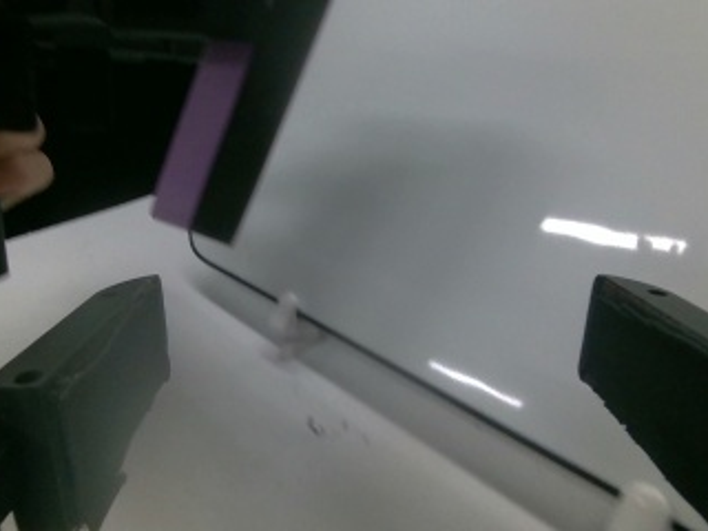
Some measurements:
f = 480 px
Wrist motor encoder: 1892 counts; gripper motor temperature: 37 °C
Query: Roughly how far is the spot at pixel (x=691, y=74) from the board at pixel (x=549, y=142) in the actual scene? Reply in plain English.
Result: The spot at pixel (x=691, y=74) and the board at pixel (x=549, y=142) are 2 in apart.
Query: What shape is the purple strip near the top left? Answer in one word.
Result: Rectangle
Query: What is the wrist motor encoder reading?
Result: The wrist motor encoder reads 1892 counts.
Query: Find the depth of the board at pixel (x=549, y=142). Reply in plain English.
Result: The estimated depth of the board at pixel (x=549, y=142) from the camera is 8 in.
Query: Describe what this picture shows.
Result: A glossy white board stands on a white surface between two dark gripper fingers, with a purple and black block at the upper left and part of a hand at the left edge.
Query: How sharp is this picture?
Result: Somewhat blurry and soft
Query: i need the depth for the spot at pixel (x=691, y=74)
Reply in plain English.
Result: The spot at pixel (x=691, y=74) lies at roughly 7 in from the camera.
